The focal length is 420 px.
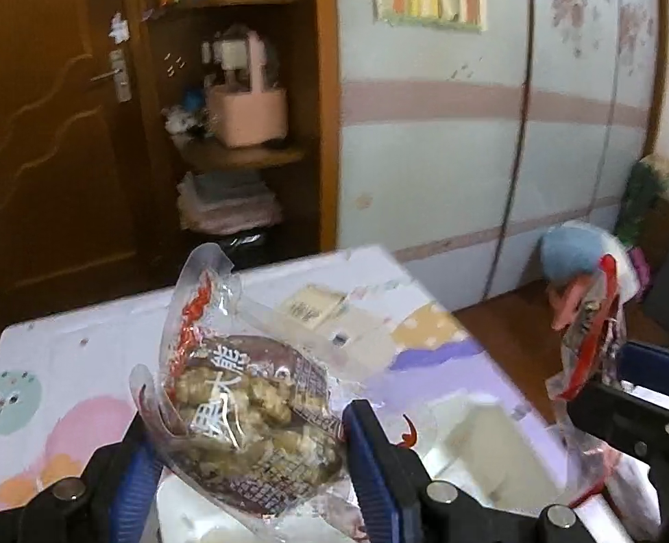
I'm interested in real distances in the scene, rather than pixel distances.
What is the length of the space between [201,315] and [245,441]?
0.033m

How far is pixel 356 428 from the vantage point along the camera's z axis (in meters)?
0.101

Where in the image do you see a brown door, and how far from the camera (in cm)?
(13, 79), 100.5 cm

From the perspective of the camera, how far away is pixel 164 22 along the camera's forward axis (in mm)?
1169

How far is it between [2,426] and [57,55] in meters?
1.258

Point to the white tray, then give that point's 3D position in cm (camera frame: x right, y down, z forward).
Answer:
(177,531), at (-11.7, 20.8, 27.2)

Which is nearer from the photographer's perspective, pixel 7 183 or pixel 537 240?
pixel 7 183

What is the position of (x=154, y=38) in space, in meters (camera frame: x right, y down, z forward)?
(-0.564, -0.812, 1.182)

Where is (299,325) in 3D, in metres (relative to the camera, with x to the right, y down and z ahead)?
(-0.047, 0.072, 0.559)

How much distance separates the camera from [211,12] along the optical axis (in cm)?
121.8

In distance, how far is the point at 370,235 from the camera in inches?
49.04

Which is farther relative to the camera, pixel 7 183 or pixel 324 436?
pixel 7 183

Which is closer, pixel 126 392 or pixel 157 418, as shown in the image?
pixel 157 418

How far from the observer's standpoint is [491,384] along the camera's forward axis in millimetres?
498

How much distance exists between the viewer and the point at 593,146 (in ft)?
5.252

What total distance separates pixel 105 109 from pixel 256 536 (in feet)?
4.653

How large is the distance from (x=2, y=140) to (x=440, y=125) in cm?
144.7

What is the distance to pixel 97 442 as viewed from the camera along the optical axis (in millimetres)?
384

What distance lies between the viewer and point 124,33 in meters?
1.128
